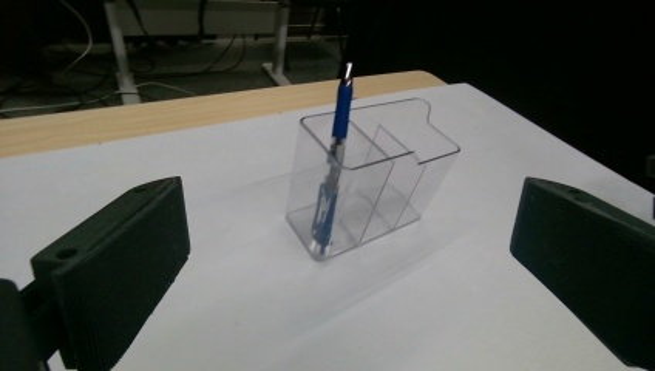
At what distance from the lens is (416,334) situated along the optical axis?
0.794 ft

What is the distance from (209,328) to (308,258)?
0.291 feet

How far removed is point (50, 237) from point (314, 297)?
7.93 inches

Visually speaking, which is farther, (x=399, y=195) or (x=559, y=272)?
(x=399, y=195)

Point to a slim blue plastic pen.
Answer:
(335, 152)

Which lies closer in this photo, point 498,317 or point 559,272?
point 559,272

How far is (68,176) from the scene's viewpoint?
290 millimetres

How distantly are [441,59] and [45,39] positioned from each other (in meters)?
1.831

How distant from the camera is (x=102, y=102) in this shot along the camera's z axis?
1.426m

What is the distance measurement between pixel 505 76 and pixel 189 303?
1068 mm

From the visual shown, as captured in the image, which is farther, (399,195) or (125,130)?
(125,130)

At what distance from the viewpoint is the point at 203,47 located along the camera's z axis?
1.961 metres

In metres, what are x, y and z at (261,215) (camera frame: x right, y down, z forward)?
(-0.058, 0.027, 0.298)

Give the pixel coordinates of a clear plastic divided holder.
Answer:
[386, 181]

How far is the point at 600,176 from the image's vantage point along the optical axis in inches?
18.40

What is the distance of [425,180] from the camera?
10.76 inches

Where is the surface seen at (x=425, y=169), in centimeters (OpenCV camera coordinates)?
(7.6, -1.3, 26.0)

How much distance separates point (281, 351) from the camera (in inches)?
8.62

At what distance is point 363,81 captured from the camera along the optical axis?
0.579 m
